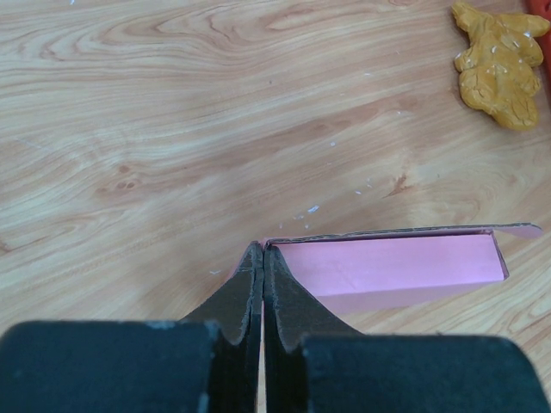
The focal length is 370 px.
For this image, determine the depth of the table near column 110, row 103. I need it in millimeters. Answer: Its depth is about 238mm.
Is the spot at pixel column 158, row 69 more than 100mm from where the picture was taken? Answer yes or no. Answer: yes
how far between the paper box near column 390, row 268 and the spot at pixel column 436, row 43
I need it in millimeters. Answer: It comes to 259mm.
